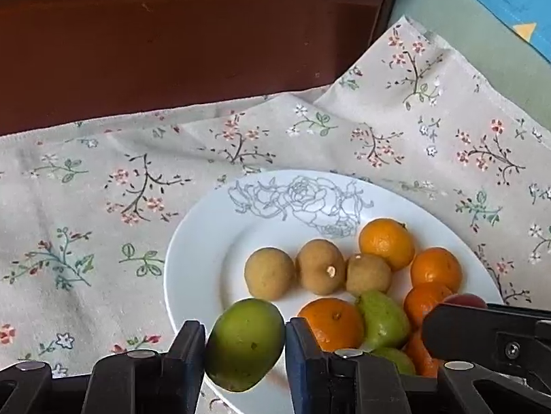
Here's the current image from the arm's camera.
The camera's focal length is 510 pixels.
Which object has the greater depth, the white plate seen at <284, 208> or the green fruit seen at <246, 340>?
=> My answer is the white plate.
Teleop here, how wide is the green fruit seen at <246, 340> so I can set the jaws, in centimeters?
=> My estimate is 2.8 centimeters.
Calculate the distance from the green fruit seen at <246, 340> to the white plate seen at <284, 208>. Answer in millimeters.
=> I get 186 millimeters.
